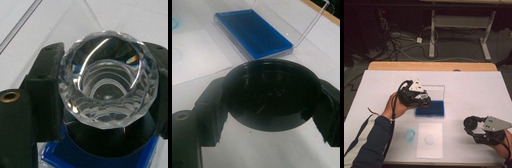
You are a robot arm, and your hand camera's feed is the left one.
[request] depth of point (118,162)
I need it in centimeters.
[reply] 17.9 centimeters
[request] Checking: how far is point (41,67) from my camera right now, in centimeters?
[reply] 9.0 centimeters
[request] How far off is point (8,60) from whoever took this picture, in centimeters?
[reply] 25.9 centimeters
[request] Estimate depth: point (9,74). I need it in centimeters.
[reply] 25.0 centimeters
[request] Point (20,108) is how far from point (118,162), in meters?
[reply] 0.129 meters
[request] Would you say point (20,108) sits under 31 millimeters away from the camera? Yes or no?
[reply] no
